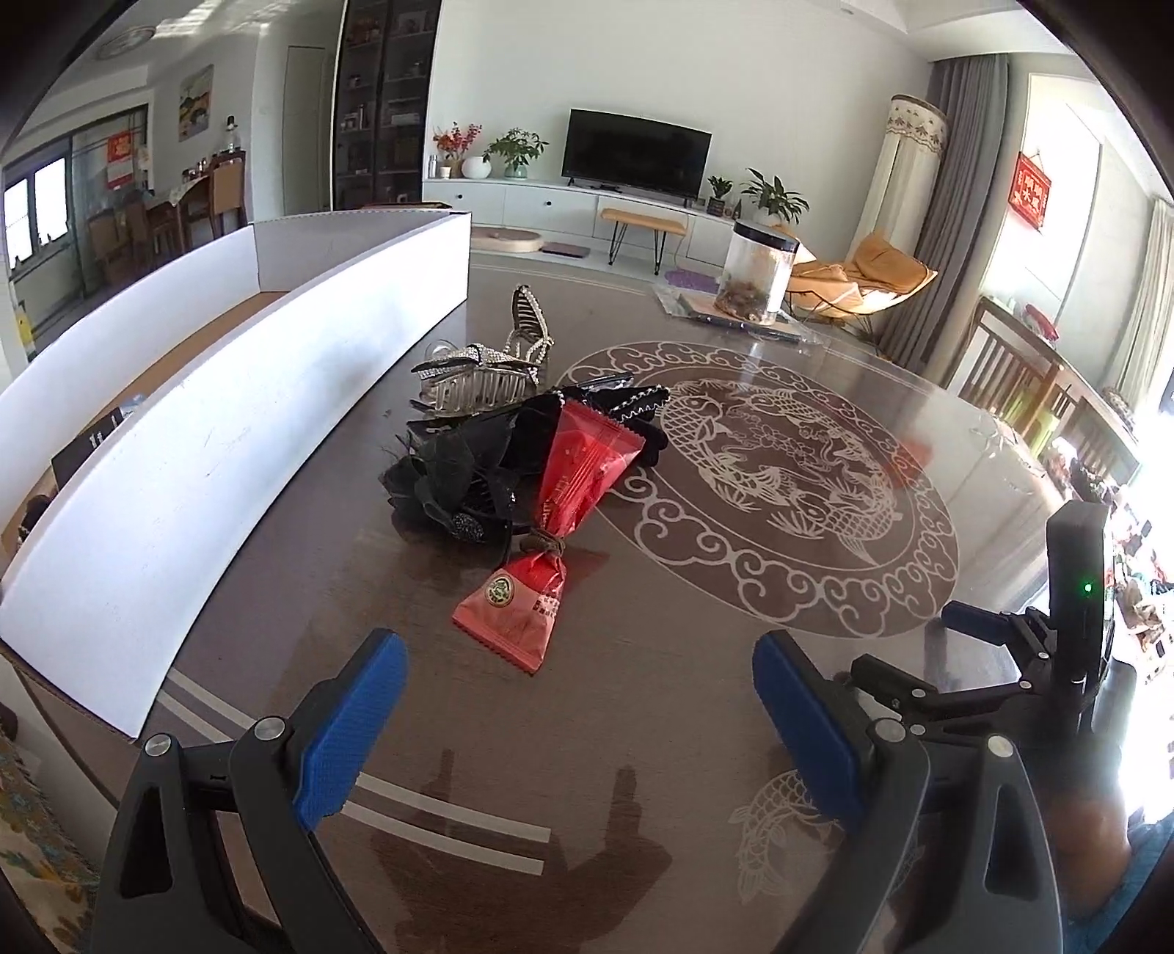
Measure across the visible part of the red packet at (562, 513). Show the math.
Physical size ≈ 12.0 cm
Opposite edges: (492, 648), (612, 421)
Size in the image = sqrt((612 - 492)^2 + (648 - 421)^2) = 257 px
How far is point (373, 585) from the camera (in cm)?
19.9
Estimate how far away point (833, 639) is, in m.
0.21
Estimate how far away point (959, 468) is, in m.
0.38
